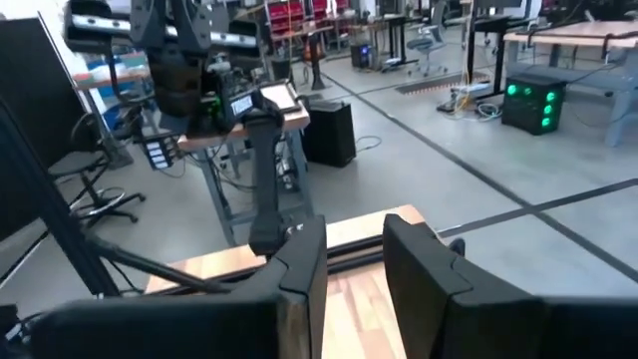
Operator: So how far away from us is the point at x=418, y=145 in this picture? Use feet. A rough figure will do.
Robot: About 11ft.
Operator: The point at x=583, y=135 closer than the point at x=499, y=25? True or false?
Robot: True
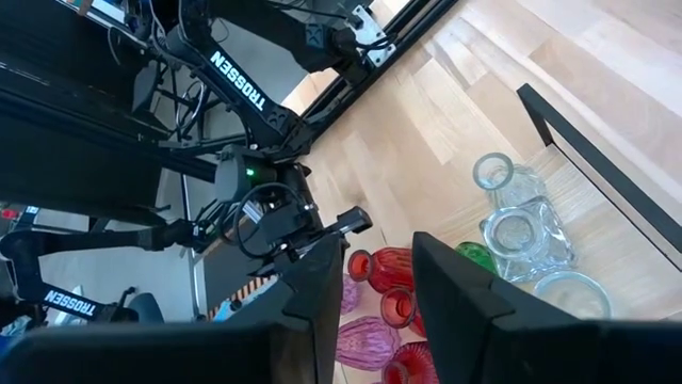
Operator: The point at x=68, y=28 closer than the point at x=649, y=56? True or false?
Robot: False
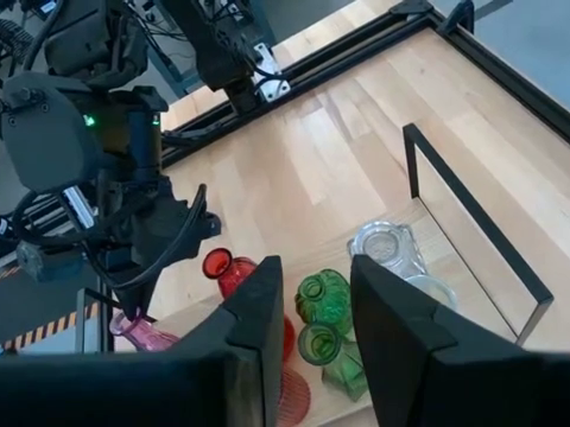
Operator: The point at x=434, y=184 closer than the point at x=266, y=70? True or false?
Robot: True
